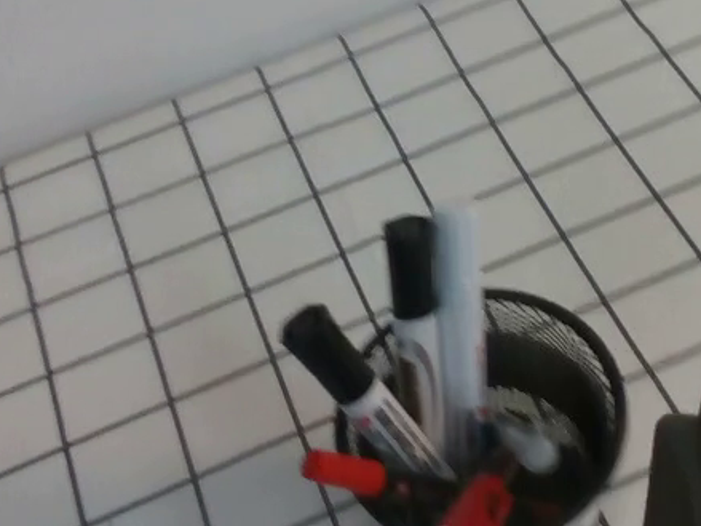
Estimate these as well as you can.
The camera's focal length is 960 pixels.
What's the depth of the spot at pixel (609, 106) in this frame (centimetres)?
48.0 cm

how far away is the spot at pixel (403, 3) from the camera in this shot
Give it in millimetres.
543 mm

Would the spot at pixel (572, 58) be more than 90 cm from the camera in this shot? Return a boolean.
false

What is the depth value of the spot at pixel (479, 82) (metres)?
0.503 m

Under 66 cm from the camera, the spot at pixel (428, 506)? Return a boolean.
true

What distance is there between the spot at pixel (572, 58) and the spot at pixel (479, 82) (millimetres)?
49 mm

